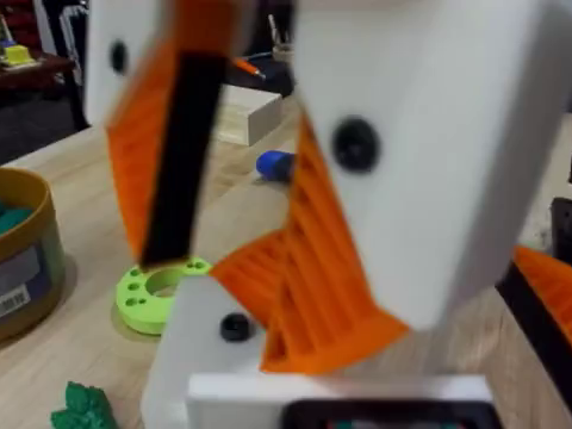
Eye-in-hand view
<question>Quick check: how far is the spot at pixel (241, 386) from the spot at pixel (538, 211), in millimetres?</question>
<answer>548 millimetres</answer>
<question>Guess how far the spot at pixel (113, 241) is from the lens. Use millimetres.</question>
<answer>469 millimetres</answer>
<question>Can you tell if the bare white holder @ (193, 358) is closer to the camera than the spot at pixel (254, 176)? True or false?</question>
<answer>True</answer>
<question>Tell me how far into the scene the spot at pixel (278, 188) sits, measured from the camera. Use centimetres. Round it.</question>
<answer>57 centimetres</answer>
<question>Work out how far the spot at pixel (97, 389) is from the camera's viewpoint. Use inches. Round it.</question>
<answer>12 inches</answer>
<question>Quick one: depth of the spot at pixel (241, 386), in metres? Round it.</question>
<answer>0.10 metres</answer>
